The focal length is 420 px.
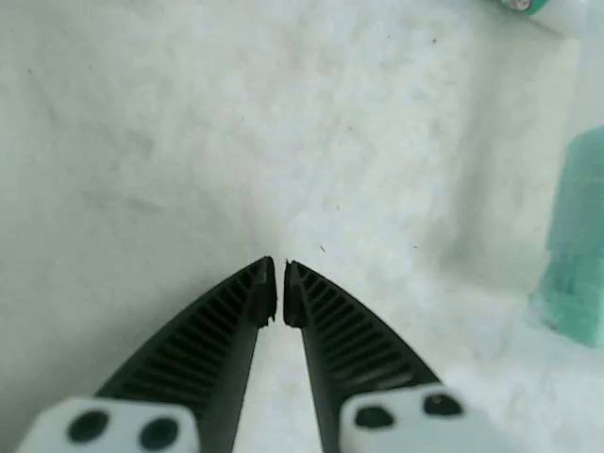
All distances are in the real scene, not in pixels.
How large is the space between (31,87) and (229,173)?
73 millimetres

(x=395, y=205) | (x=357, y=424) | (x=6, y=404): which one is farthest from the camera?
(x=395, y=205)

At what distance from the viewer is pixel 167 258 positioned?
0.508 ft

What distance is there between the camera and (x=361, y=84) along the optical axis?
7.06 inches

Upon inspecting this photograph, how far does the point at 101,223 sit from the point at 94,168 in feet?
0.064

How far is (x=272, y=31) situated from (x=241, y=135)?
42 mm

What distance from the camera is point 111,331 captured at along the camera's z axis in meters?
0.149

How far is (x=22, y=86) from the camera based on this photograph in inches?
5.78

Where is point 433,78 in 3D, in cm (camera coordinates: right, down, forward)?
(5.3, -6.4, 18.4)

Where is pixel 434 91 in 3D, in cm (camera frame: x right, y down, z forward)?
(5.3, -5.9, 18.4)

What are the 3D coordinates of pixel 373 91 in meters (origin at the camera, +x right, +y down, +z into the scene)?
(0.026, -0.058, 0.180)

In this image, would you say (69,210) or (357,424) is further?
(69,210)

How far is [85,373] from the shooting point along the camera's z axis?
14.7cm

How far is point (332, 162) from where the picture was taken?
0.176 metres

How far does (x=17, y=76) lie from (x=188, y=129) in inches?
2.32

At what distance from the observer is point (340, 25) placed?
0.580 feet

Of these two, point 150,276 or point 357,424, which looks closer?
point 357,424

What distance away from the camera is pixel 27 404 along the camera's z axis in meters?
0.142

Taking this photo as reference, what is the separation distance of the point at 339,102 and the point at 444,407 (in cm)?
13.2

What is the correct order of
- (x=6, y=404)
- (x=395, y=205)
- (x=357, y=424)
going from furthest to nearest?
(x=395, y=205) > (x=6, y=404) > (x=357, y=424)

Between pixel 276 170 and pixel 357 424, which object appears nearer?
pixel 357 424

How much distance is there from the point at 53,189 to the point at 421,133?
0.144 metres

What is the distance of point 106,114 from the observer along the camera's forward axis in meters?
0.152
